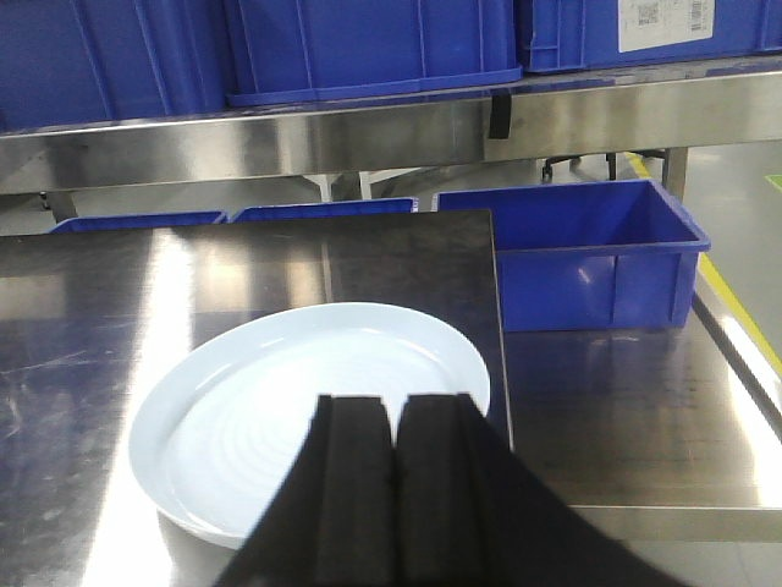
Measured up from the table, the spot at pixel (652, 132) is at 6.4 centimetres.
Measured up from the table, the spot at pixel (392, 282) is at 0.0 centimetres.
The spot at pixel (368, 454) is 14.3 centimetres above the table.
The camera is 21.0 centimetres above the table.
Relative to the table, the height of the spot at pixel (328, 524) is 14.6 centimetres.
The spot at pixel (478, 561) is 14.3 centimetres above the table.
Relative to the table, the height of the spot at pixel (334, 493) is 14.5 centimetres.
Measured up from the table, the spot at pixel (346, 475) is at 14.4 centimetres.
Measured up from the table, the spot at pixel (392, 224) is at 0.0 centimetres.
